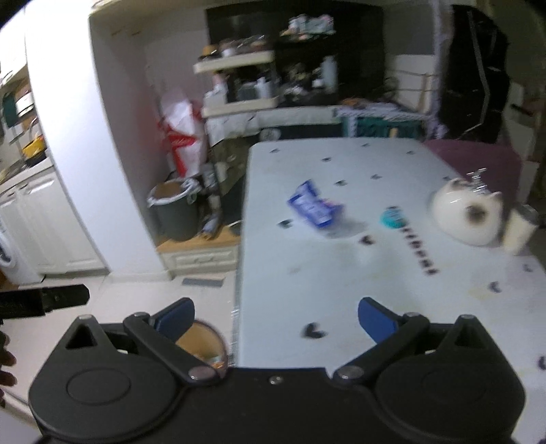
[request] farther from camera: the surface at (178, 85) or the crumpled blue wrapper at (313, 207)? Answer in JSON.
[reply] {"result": "surface at (178, 85)"}
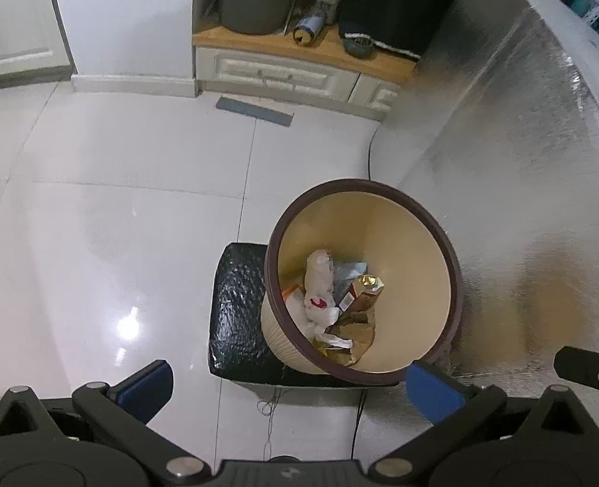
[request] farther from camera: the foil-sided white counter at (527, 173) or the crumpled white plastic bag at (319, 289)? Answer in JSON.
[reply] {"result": "crumpled white plastic bag"}
